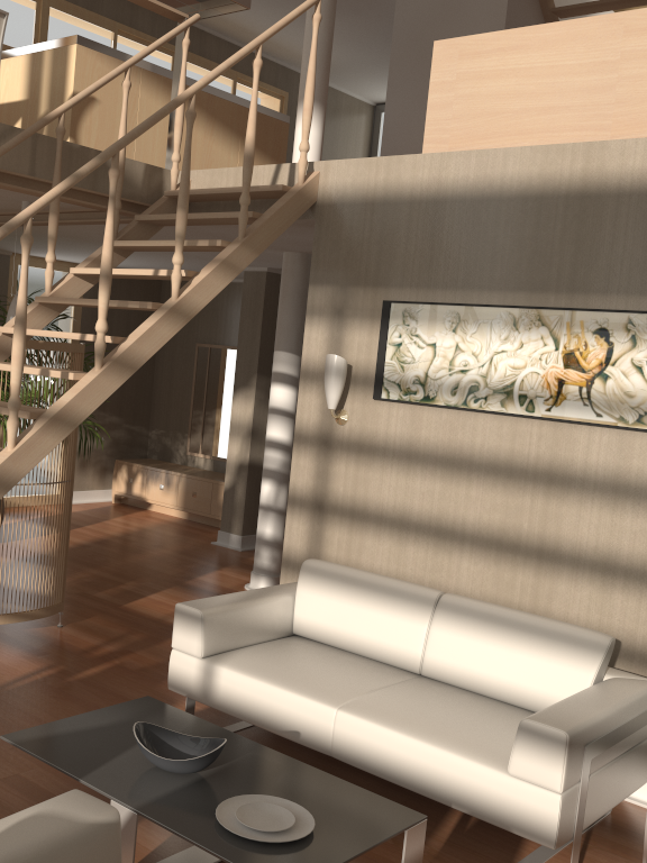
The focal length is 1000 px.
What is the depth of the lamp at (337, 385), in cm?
500.7
